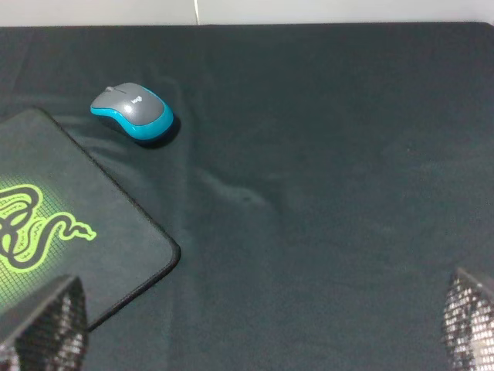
### Tell me the along-axis distance from the gripper's tips to the mouse seen at (133, 110). Answer in inches.
14.2

### What's the sideways correction so the jaws line up with the mouse seen at (133, 110) (inches)?
left: 4.5

